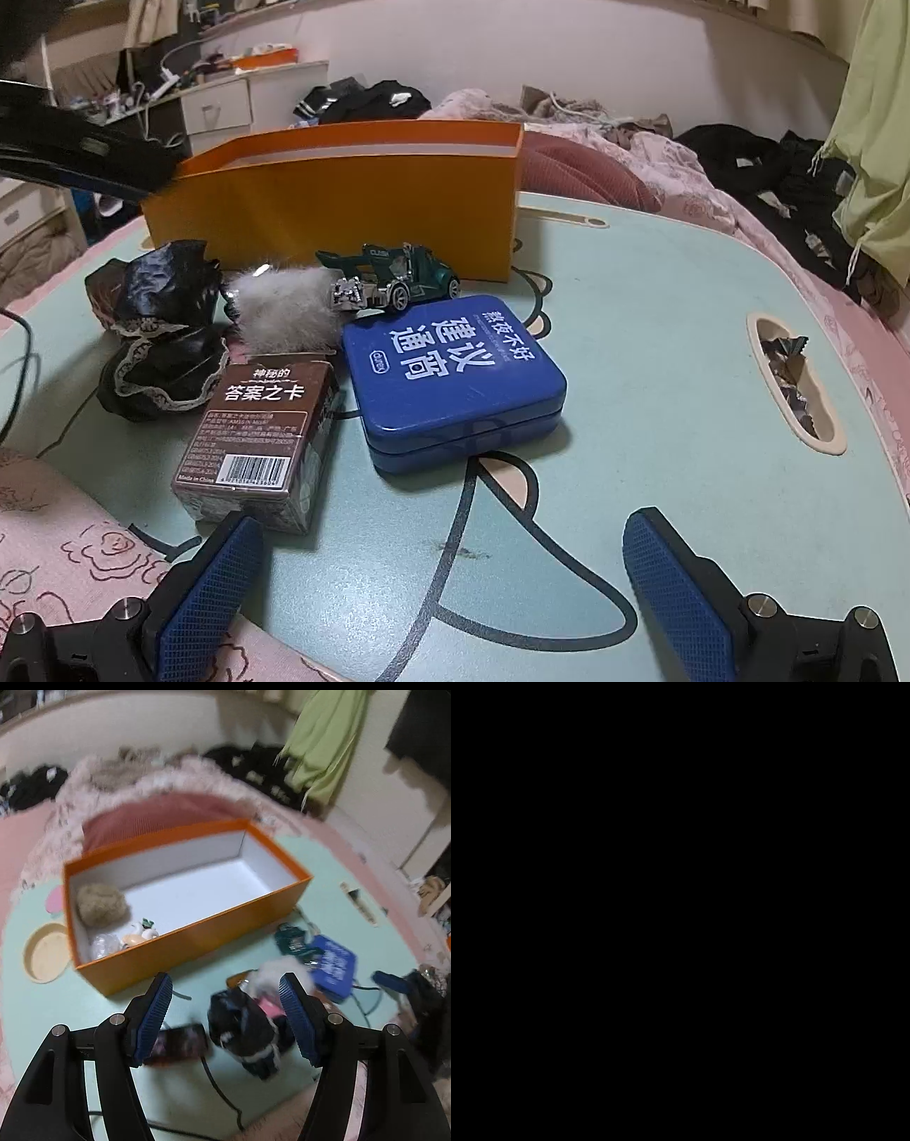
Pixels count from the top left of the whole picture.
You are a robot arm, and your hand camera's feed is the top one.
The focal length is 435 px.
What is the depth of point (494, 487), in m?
0.129
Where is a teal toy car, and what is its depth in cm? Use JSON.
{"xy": [392, 278], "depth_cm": 16.5}
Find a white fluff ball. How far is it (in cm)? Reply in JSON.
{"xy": [287, 314], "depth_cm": 14.7}
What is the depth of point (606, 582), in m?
0.103
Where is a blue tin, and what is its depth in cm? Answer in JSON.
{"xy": [454, 380], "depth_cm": 13.3}
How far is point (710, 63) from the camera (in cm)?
78.9
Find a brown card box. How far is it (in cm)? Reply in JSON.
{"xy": [259, 437], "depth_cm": 11.9}
